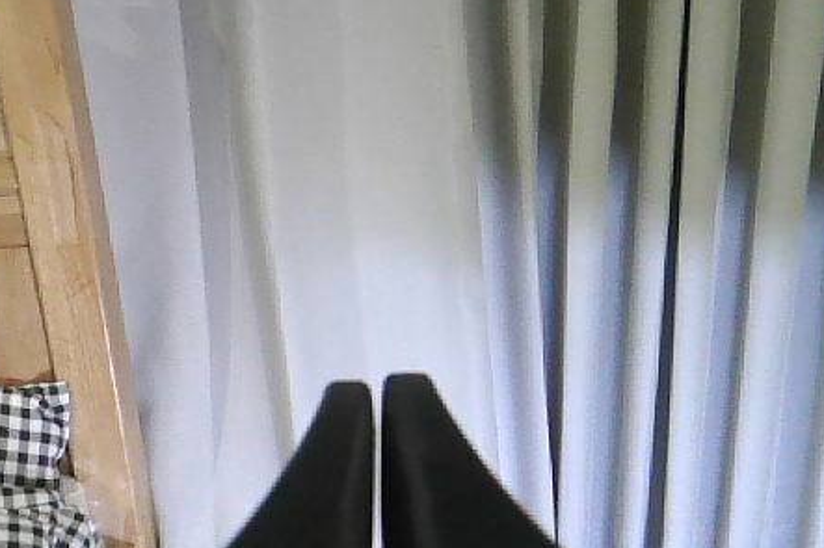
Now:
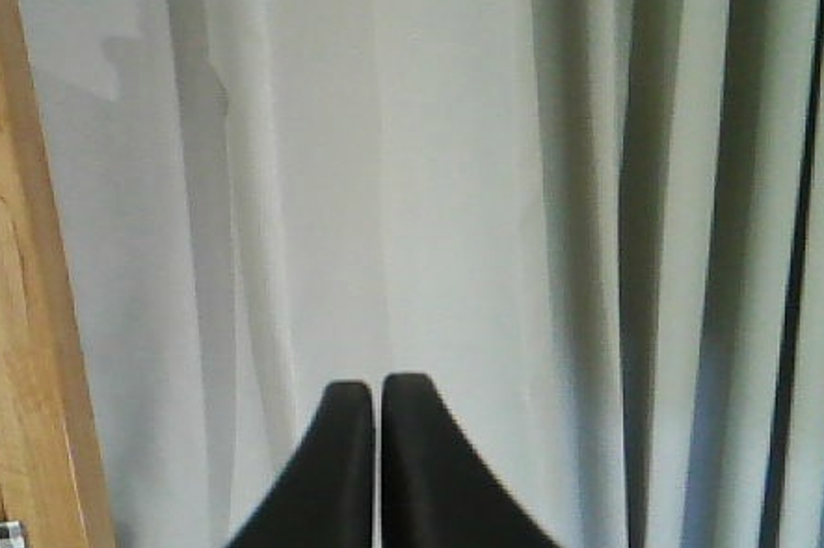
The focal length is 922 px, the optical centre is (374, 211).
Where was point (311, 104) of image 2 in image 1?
[290, 58]
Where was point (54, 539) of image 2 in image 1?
[92, 395]
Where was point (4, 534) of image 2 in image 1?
[53, 391]
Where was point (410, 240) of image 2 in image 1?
[368, 167]
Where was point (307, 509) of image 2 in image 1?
on the gripper
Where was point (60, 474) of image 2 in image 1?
[98, 342]
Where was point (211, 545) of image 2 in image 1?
[211, 414]
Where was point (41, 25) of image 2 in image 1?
out of view
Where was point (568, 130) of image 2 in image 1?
[493, 83]
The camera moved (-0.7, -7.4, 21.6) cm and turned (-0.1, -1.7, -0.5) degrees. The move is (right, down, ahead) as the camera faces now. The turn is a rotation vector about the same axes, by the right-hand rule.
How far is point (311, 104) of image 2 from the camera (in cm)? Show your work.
Same point in image 1: (290, 58)
Lens distortion: small
Corrected for the turn = (290, 58) rotated by (0.1, 1.7, 0.5) degrees = (319, 56)
Disparity in y = 56 − 104 = -48 px
Pixels from centre = 56 − 211 = -155 px
Depth = (focal length × move down − pixels from centre × move ahead) / disparity = (922 × (-7.4) − (-155) × 21.6) / (-48) = (-6822.8 − (-3348)) / (-48) = -3474.8 / (-48) = 72.4 cm
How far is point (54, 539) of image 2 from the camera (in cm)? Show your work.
Same point in image 1: (92, 395)
Lens distortion: small
Corrected for the turn = (92, 395) rotated by (0.1, 1.7, 0.5) degrees = (120, 389)
Disparity in y = 389 − 539 = -150 px
Pixels from centre = 389 − 211 = 178 px
Depth = (focal length × move down − pixels from centre × move ahead) / disparity = (922 × (-7.4) − 178 × 21.6) / (-150) = (-6822.8 − 3844.8) / (-150) = -10667.6 / (-150) = 71.1 cm
